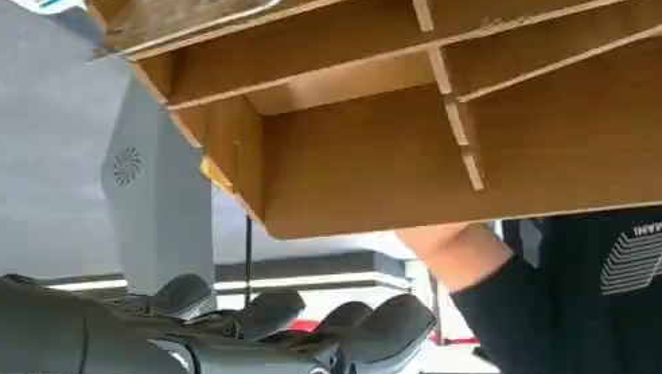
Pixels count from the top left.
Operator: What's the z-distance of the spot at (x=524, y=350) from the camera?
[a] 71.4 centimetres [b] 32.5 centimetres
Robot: a
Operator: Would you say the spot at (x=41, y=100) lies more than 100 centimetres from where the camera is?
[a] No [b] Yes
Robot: b
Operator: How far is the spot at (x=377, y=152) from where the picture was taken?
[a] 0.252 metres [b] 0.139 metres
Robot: a
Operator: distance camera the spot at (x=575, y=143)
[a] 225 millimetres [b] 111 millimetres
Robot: a
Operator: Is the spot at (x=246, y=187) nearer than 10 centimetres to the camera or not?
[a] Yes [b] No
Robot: b
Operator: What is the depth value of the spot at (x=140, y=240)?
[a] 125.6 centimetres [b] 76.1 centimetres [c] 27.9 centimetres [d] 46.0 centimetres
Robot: a
